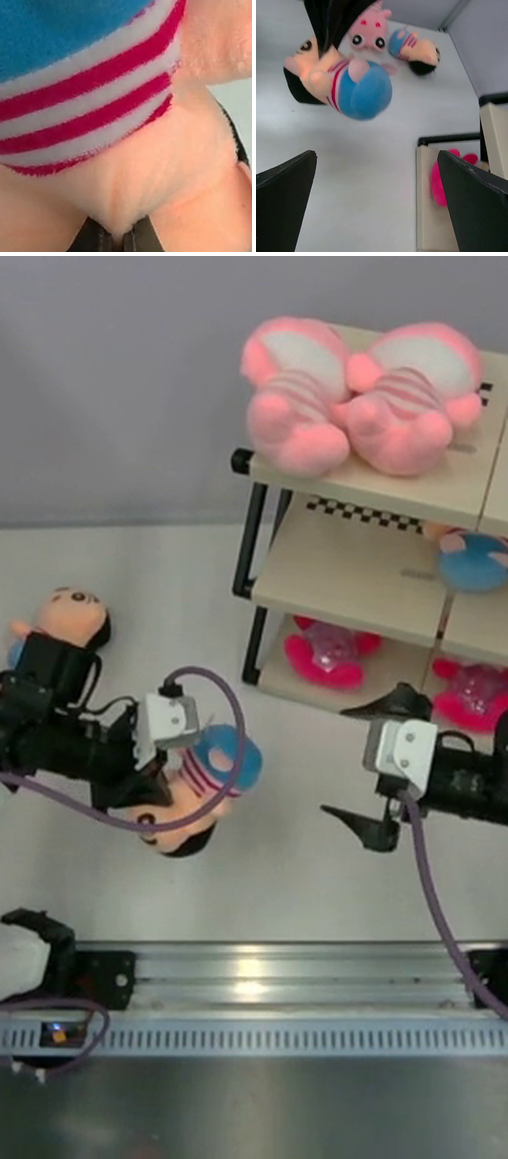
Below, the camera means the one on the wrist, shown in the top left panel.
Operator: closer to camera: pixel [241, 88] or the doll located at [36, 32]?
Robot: doll located at [36, 32]
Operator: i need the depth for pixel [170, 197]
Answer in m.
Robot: 0.139
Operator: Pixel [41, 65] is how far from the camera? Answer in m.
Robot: 0.105
